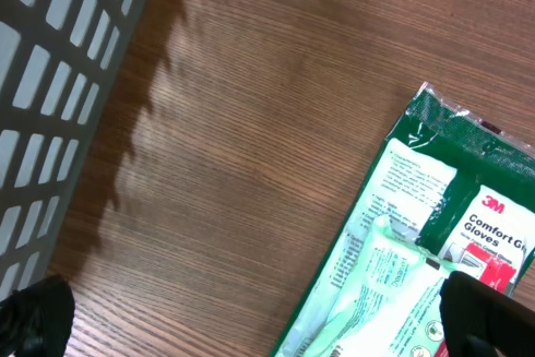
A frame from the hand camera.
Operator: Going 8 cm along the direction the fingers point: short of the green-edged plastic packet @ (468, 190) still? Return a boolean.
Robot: True
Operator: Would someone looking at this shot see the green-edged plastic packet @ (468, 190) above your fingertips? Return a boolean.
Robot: True.
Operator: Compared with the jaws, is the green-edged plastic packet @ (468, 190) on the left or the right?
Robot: Right.
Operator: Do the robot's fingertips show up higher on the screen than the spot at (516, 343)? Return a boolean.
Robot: True.
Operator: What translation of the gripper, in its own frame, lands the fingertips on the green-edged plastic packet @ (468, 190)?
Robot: Right by 15.2 cm, down by 5.3 cm, forward by 15.0 cm.
